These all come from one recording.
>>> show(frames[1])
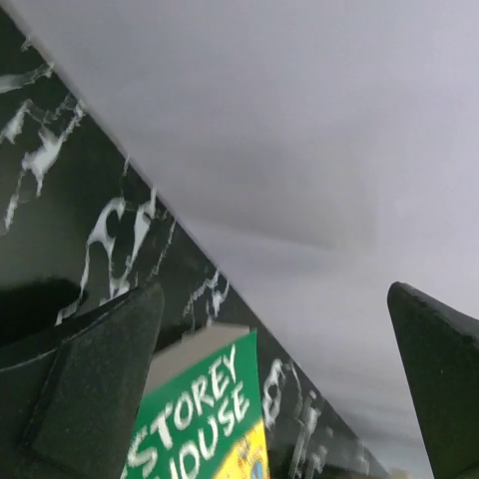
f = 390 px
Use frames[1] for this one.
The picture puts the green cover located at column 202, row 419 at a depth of 16.6 centimetres.
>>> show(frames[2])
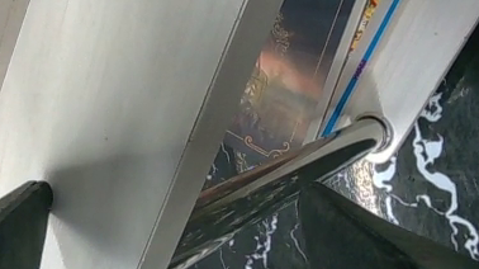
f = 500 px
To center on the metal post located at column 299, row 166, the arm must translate right.
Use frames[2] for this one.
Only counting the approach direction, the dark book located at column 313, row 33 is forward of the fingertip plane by 16.6 centimetres.
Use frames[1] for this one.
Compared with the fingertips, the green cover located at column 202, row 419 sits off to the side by 3.3 centimetres to the left.
